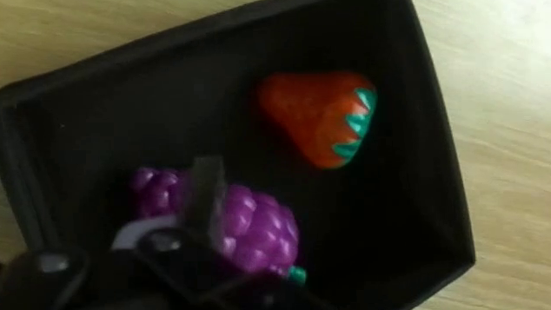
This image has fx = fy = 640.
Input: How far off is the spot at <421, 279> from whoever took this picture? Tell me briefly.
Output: 11.4 inches from the camera.
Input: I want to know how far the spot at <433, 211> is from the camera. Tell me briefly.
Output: Around 11.6 inches.
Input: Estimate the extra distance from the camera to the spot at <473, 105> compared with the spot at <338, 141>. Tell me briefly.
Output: By about 3.4 inches.
